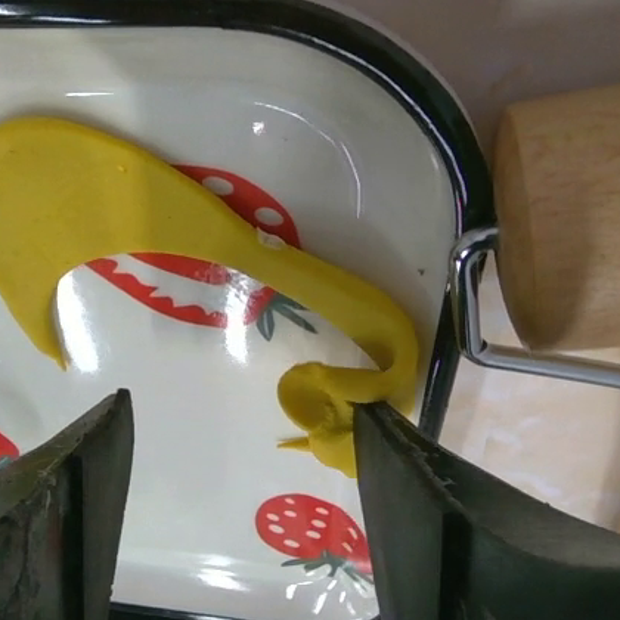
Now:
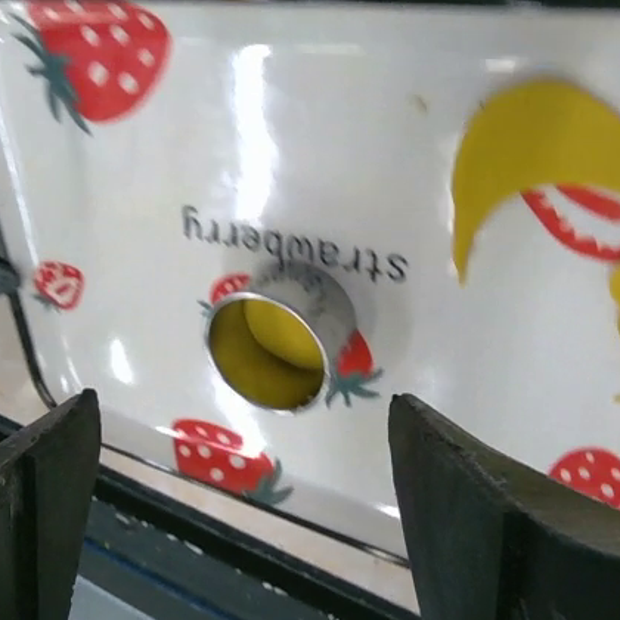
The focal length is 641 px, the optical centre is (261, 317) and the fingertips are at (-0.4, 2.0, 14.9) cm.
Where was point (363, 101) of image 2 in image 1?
out of view
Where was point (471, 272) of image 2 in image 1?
[71, 354]
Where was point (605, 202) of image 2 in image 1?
[193, 268]
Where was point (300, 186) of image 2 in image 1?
out of view
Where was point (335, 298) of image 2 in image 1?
out of view
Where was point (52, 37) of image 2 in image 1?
out of view
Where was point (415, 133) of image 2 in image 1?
out of view
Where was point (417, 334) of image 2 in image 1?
[46, 417]
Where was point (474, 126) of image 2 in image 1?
out of view
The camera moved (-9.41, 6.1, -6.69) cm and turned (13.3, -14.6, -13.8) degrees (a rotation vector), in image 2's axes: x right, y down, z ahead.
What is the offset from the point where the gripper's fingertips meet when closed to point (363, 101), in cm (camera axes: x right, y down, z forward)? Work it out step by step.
Same point in image 1: out of view, so can't triangulate
Depth ≈ 23.2 cm
Right of the camera = (x - centre x) × depth / focal length = (363 - 261) × 23.2 / 641 = 3.7 cm
Down from the camera = (y - centre y) × depth / focal length = (101 - 317) × 23.2 / 641 = -7.8 cm
Offset = (right, down, depth) - fingertips = (3.7, -7.8, 23.2) - (-0.4, 2.0, 14.9) = (4.1, -9.8, 8.3) cm
Would closing now pinch that exact spot? no
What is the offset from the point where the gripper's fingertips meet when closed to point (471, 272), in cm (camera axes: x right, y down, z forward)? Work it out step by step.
Same point in image 1: (71, 354)
Lens distortion: small
Corrected for the turn = (71, 354) rotated by (-13.3, 14.6, 13.8) degrees = (214, 475)
Disparity in x = 214 - 471 = -257 px
Pixels from centre = 214 - 261 = -47 px
Depth = (focal length × move right - pixels from centre × move ahead) / disparity = (641 × (-9.41) - (-47) × (-6.69)) / (-257) = (-6031.81 - 314.43) / (-257) = -6346.24 / (-257) = 24.7 cm
Right of the camera = (x - centre x) × depth / focal length = (471 - 261) × 24.7 / 641 = 8.1 cm
Down from the camera = (y - centre y) × depth / focal length = (272 - 317) × 24.7 / 641 = -1.7 cm
Offset = (right, down, depth) - fingertips = (8.1, -1.7, 24.7) - (-0.4, 2.0, 14.9) = (8.5, -3.7, 9.8) cm
Would closing now pinch that exact spot? no
